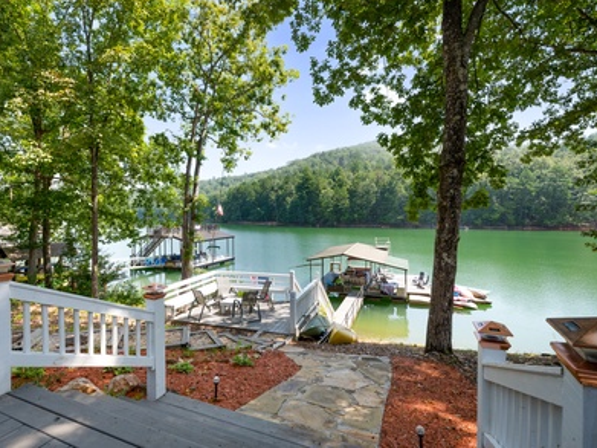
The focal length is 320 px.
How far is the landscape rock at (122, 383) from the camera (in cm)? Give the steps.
Endpoints: (107, 392), (138, 376)
Physical span ≈ 34.0 cm
Span in pixels = √((138 − 107)² + (392 − 376)²) = 35 px
Distance = focal length × physical span / span in pixels = 320 × 34.0 / 35 = 310.9 cm
